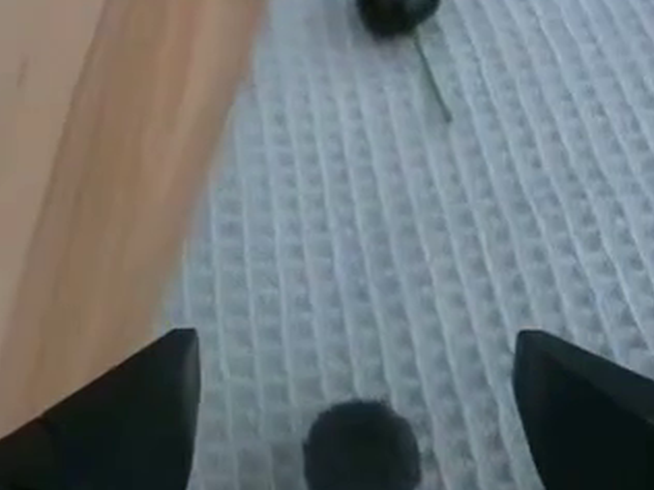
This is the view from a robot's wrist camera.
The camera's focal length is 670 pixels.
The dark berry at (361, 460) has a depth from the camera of 12 centimeters.
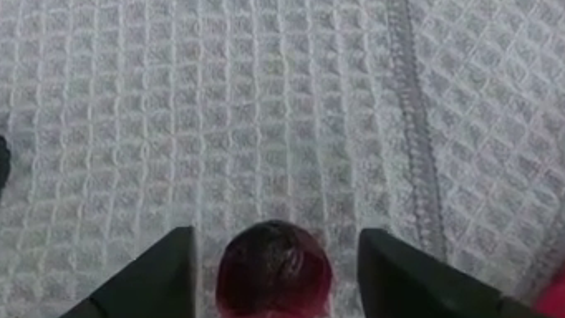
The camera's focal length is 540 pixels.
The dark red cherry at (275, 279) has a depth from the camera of 10 centimeters.
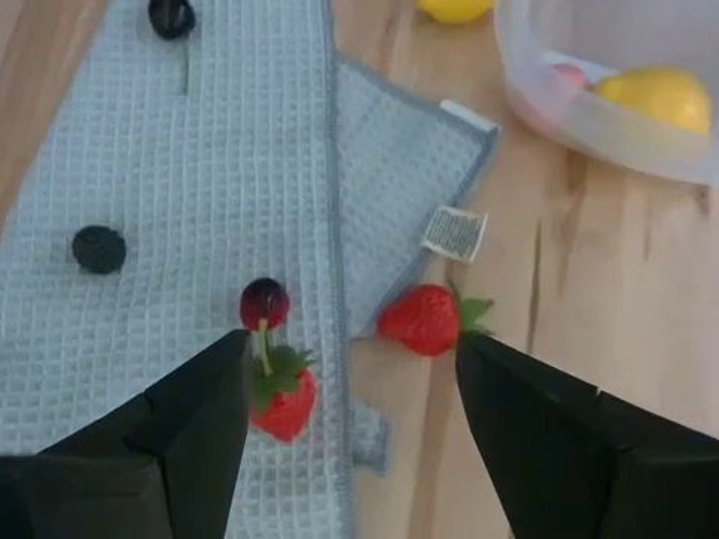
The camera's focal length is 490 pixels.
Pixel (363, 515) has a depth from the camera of 21 centimeters.
